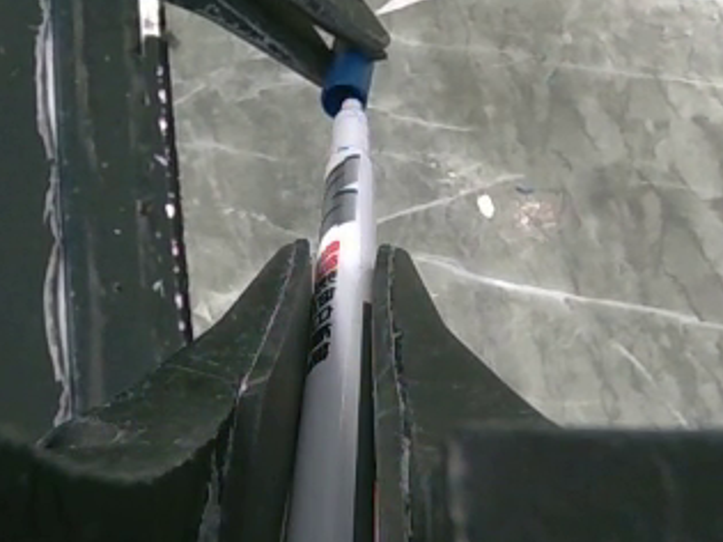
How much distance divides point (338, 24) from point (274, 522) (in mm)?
136

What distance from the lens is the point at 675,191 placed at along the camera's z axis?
0.950 feet

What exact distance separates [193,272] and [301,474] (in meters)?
0.28

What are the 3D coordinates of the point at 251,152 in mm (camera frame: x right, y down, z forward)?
(-45, -49, 368)

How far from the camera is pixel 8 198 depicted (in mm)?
427

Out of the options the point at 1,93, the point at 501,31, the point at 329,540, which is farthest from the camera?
the point at 1,93

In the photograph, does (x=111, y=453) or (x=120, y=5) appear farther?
(x=120, y=5)

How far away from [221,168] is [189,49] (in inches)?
2.28

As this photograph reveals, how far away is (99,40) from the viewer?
1.344 ft

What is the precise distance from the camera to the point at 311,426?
11.4 centimetres

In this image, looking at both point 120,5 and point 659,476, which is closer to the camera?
point 659,476

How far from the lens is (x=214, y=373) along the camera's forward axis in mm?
96

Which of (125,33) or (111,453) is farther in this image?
(125,33)

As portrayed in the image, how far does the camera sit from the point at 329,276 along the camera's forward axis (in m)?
0.14

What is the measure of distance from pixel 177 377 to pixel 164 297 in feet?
0.97

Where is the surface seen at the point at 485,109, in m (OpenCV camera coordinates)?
(0.045, -0.059, 0.322)

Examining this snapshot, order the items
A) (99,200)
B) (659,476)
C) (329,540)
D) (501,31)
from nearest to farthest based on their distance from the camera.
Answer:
(659,476) < (329,540) < (501,31) < (99,200)

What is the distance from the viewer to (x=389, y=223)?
33.8 centimetres

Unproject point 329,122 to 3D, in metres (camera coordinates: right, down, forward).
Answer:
(-0.013, -0.059, 0.352)

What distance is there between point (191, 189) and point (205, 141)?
0.83 inches

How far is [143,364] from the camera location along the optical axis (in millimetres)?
385

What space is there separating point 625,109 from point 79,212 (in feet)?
0.80

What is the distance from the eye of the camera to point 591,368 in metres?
0.30
